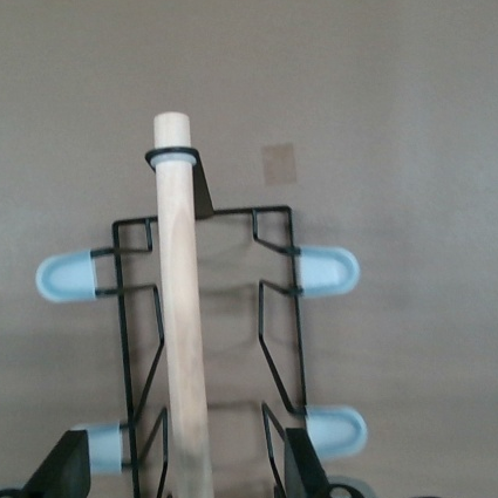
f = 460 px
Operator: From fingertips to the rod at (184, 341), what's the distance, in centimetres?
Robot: My estimate: 4 cm.
